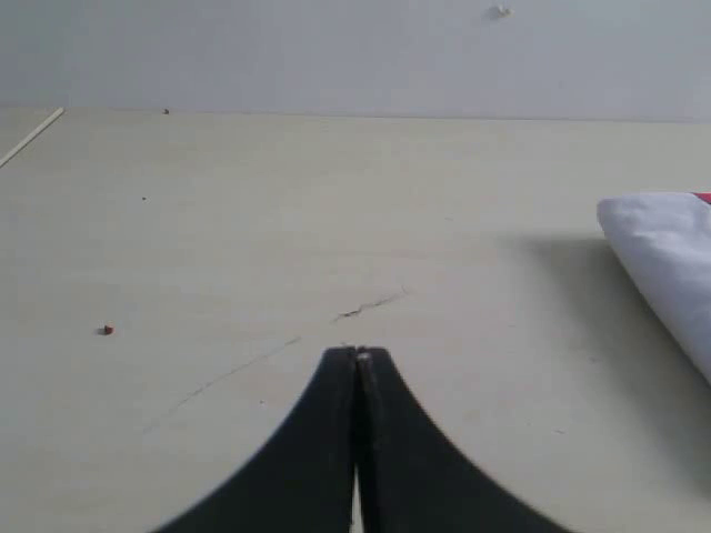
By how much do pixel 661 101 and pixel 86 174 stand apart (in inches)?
25.57

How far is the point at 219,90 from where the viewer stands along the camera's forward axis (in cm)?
65.8

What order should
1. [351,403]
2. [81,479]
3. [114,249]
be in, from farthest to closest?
[114,249]
[81,479]
[351,403]

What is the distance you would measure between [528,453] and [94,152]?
0.508m

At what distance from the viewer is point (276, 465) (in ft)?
0.238

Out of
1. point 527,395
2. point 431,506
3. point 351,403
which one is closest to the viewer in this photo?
point 431,506

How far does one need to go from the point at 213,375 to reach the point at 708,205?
1.219 feet

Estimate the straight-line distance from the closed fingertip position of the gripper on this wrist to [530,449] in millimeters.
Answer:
217

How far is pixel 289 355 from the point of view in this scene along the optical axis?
350 millimetres

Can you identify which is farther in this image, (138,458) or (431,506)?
(138,458)

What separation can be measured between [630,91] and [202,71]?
1.656ft

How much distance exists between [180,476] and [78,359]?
0.379 ft

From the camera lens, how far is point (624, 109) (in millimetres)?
667

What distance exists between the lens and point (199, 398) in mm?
323

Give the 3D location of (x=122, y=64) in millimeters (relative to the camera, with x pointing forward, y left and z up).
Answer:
(640, 267, 206)

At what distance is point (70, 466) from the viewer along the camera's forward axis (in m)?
0.286

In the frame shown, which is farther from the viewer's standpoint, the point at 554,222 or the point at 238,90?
the point at 238,90

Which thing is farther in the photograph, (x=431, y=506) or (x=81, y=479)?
(x=81, y=479)

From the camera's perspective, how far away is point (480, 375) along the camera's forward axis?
339 millimetres

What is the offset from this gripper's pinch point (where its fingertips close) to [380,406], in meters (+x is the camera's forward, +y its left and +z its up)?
(-0.030, -0.003, 0.005)

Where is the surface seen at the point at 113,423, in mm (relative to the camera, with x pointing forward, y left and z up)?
(308, 134, -101)

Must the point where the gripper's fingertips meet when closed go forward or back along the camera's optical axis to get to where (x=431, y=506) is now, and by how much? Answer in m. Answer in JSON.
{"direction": "back", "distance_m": 0.057}

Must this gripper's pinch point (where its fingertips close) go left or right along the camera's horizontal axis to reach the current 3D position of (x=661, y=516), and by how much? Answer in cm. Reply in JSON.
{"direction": "right", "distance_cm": 14.8}

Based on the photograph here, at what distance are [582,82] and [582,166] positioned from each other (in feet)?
0.440

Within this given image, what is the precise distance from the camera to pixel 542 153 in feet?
1.951

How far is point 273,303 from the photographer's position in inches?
15.38

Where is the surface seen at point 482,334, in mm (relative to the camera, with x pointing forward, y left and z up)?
(367, -87, -62)
